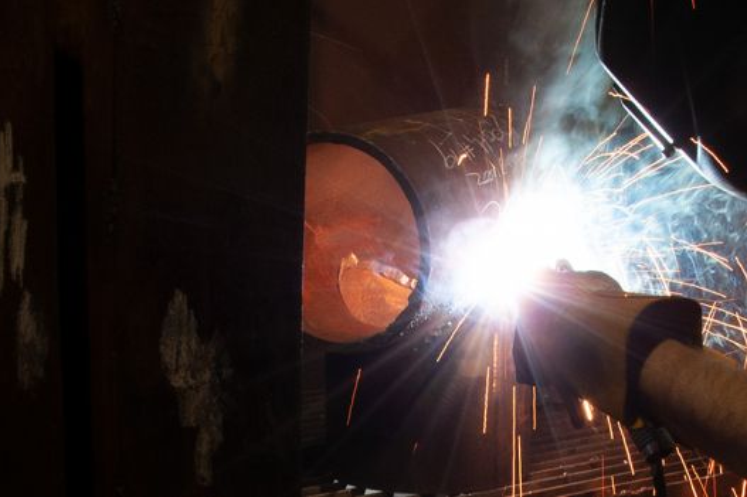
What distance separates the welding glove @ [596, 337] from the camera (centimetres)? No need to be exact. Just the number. 164
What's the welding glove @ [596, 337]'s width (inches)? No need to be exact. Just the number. 6
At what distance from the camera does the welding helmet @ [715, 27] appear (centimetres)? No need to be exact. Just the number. 155
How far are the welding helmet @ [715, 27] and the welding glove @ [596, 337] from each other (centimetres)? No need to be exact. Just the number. 35
